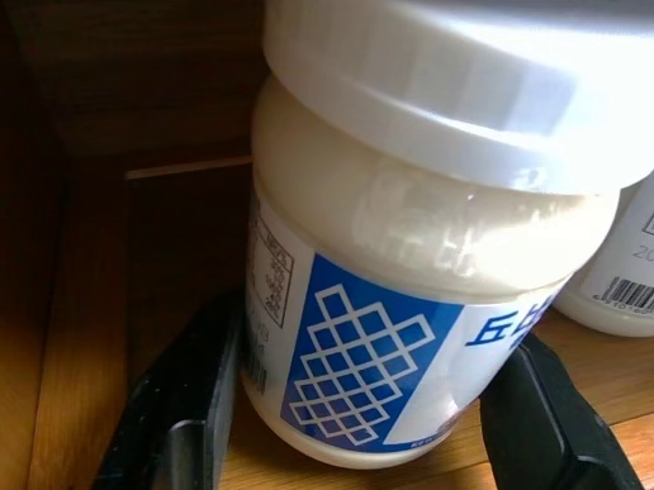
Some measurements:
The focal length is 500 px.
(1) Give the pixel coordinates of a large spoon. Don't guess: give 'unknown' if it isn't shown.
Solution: unknown
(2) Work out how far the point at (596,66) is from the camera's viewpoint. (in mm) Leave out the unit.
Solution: 51
